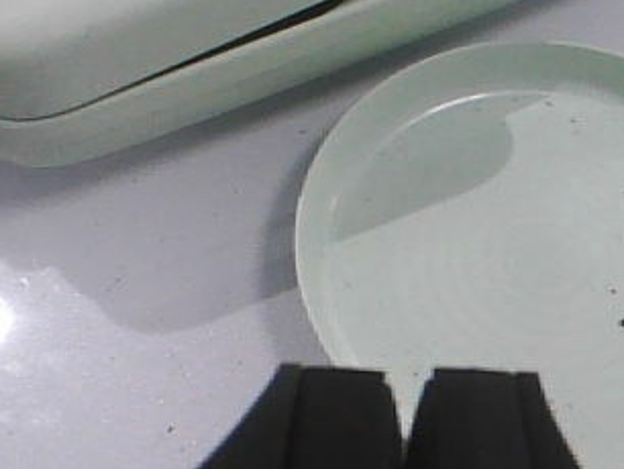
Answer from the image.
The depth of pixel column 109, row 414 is 0.341 metres.
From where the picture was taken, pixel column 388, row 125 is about 0.385 metres away.
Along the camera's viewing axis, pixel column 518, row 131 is 0.390 metres out.
